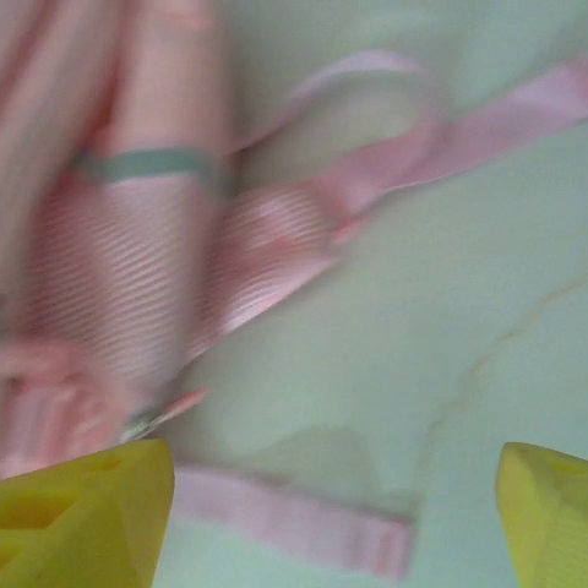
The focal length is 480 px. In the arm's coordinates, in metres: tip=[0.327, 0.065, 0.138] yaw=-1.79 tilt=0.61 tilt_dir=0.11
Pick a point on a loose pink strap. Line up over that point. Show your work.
Loose pink strap: pixel (306, 527)
Going straight down, the gripper lands at: (393, 400)
Offset right in the picture ~ -0.039 m
Offset up in the picture ~ -0.057 m
Picture right, in the arm's axes = (cos(yaw), sin(yaw)) = (cos(-1.79), sin(-1.79)) = (-0.217, -0.976)
Picture up, in the arm's axes = (-sin(yaw), cos(yaw)) = (0.976, -0.217)
Move = offset right * picture right + offset up * picture up = -0.039 * (-0.217, -0.976) + (-0.057) * (0.976, -0.217) = (-0.047, 0.050) m
New position = tip + move = (0.327, 0.065) + (-0.047, 0.050) = (0.280, 0.115) m
Length of the move = sqrt((-0.047)**2 + 0.050**2) = 0.069 m
Lined up before moving (within 0.02 m)? 0.069 >= 0.02, so no
